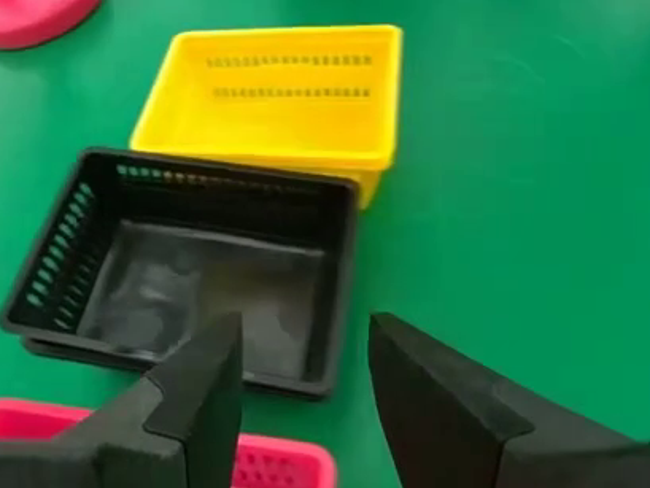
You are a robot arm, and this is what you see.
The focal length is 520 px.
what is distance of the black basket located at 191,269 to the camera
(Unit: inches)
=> 12.3in
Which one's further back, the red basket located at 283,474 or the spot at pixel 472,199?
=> The spot at pixel 472,199
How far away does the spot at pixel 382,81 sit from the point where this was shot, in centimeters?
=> 34.7cm
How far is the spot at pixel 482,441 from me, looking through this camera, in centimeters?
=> 6.5cm
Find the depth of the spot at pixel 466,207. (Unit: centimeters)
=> 33.6cm
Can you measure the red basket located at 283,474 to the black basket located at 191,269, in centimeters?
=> 14.4cm
